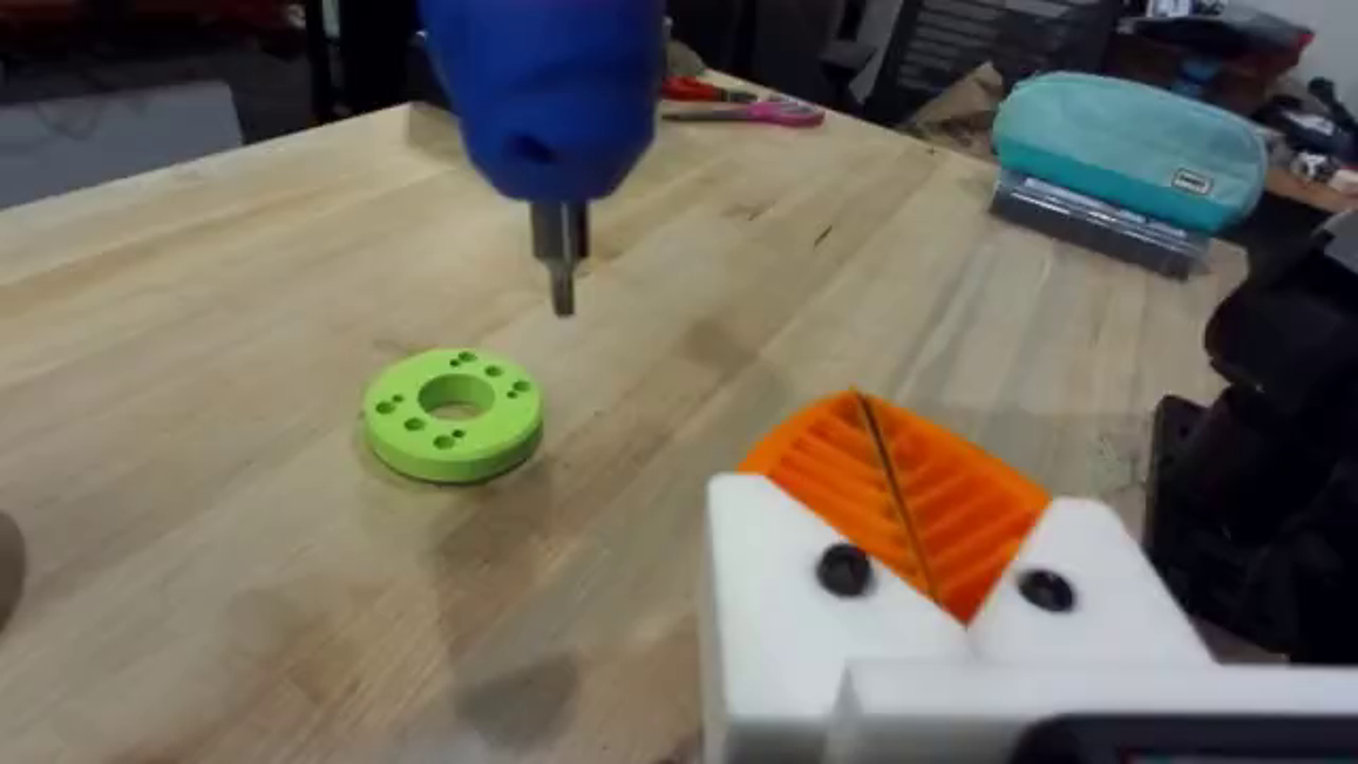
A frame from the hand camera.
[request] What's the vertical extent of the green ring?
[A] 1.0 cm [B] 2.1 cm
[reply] B
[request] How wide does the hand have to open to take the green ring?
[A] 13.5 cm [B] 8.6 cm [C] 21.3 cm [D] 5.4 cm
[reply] B
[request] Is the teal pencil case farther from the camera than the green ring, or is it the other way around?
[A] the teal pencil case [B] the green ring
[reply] A
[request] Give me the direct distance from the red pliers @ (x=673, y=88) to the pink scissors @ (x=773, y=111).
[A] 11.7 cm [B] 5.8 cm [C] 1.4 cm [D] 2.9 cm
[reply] A
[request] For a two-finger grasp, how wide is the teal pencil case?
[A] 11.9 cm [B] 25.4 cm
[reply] A
